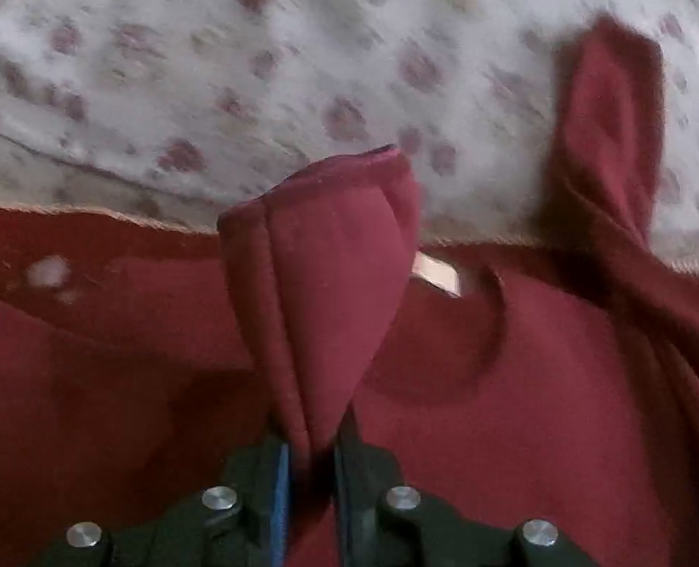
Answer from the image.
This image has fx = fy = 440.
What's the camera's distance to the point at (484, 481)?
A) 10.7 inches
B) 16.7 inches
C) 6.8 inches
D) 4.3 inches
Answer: C)
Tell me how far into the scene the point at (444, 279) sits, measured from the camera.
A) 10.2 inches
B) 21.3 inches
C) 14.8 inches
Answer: A)
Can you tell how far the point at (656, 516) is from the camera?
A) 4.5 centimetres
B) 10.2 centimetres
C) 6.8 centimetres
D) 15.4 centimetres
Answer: D)
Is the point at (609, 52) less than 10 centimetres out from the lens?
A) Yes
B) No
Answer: B)
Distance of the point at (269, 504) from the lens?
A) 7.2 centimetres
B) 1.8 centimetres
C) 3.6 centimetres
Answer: A)
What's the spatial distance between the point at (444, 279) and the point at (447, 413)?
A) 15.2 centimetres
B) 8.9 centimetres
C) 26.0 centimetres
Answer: B)
